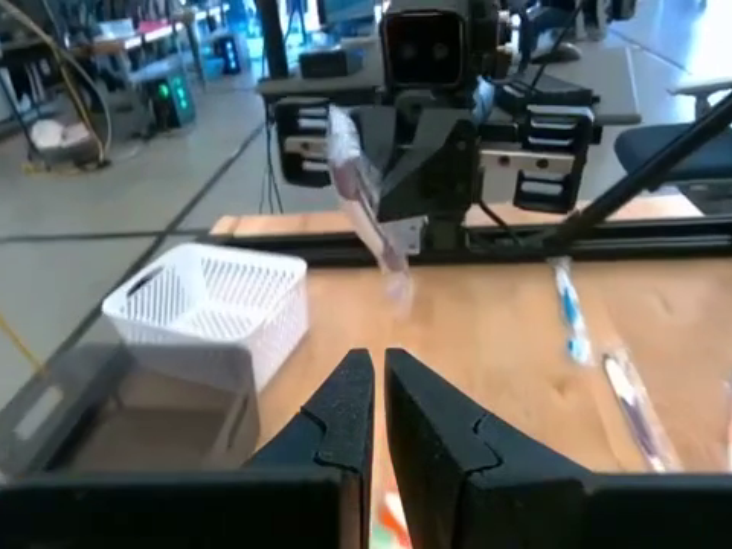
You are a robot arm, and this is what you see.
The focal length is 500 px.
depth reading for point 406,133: 28.2 centimeters.
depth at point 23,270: 250.6 centimeters.
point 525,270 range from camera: 64.1 centimeters.
